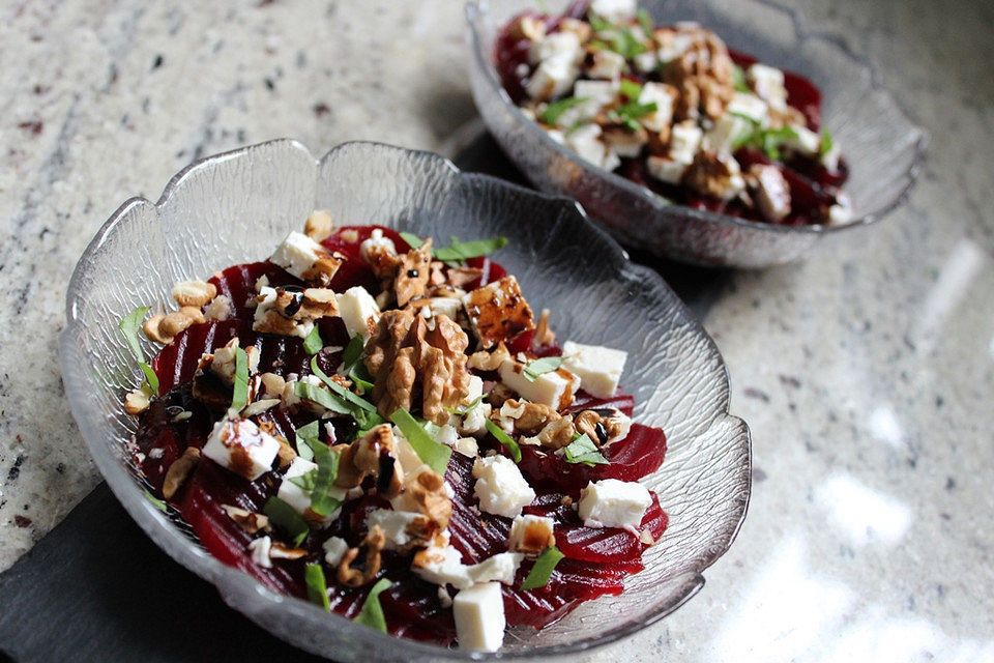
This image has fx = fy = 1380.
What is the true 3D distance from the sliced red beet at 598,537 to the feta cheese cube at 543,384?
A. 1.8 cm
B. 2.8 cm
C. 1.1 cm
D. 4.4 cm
D
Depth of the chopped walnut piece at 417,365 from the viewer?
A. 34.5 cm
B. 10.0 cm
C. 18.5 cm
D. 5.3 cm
A
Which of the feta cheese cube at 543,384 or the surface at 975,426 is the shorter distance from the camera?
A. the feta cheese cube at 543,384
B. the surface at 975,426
A
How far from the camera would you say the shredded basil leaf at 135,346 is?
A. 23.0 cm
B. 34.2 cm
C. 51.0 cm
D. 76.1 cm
B
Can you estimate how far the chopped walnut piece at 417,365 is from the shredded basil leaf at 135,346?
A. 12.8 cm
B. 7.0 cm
B
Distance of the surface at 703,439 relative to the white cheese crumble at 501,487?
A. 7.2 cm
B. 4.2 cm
A
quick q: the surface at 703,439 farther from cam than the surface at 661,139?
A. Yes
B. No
B
